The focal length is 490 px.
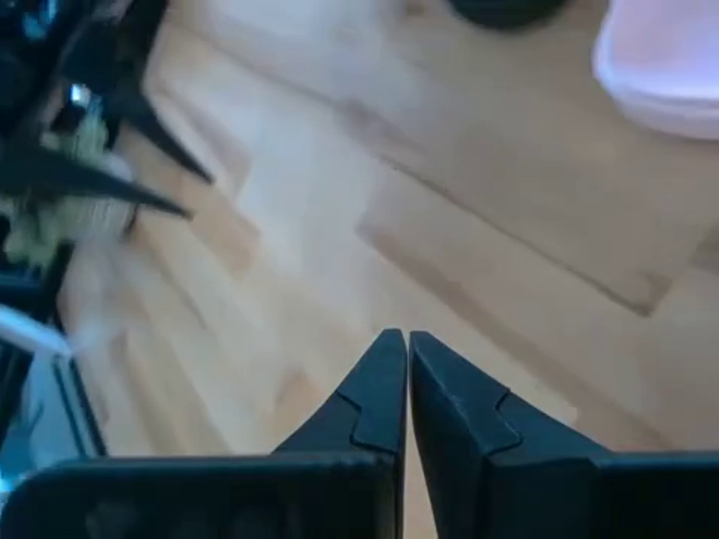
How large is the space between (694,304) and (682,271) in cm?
1.2

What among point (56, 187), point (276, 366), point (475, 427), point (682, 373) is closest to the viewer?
point (475, 427)

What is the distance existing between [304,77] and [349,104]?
59mm

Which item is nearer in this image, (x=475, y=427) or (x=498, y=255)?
(x=475, y=427)

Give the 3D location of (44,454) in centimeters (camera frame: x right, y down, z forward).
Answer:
(-37.0, 21.7, 57.5)

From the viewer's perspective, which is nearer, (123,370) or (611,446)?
(611,446)

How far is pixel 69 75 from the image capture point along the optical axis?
0.686 feet

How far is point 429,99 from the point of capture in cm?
26.3

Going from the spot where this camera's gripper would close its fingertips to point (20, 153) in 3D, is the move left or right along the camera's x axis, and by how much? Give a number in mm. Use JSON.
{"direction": "left", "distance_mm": 155}

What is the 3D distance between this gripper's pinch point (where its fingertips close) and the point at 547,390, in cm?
11.3

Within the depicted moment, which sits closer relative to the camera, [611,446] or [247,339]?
[611,446]

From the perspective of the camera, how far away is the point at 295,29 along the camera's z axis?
0.36 metres

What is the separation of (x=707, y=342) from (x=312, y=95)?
0.889 ft

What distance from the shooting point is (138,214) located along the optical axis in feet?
1.64

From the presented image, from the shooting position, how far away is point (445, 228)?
24.3 centimetres

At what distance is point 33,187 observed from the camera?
212 millimetres

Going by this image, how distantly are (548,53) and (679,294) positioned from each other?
12.2cm

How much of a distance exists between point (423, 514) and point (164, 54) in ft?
1.71

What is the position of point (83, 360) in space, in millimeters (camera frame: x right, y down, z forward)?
(-304, 100, 540)

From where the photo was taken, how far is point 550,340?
19.9 cm

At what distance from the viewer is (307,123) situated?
333mm

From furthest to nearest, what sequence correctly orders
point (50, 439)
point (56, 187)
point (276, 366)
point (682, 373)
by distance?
point (50, 439) → point (276, 366) → point (56, 187) → point (682, 373)

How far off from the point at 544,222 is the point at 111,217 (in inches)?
16.58

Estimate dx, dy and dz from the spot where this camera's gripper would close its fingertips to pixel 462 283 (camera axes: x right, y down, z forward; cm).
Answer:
(3.6, -1.2, 12.3)

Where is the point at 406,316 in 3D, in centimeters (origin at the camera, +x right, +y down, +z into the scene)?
(2.5, 2.4, 25.1)

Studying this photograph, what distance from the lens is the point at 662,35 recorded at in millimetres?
151

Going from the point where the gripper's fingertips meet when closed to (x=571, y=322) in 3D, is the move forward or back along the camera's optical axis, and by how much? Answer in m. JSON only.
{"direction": "forward", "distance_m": 0.085}
